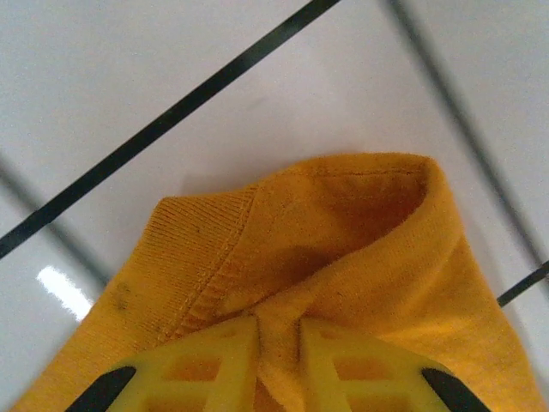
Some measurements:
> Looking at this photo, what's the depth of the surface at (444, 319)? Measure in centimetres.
approximately 9.1 centimetres
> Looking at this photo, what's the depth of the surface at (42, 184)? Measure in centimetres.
approximately 8.1 centimetres
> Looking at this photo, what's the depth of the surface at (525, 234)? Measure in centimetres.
approximately 9.9 centimetres
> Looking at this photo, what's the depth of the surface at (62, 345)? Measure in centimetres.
approximately 8.9 centimetres
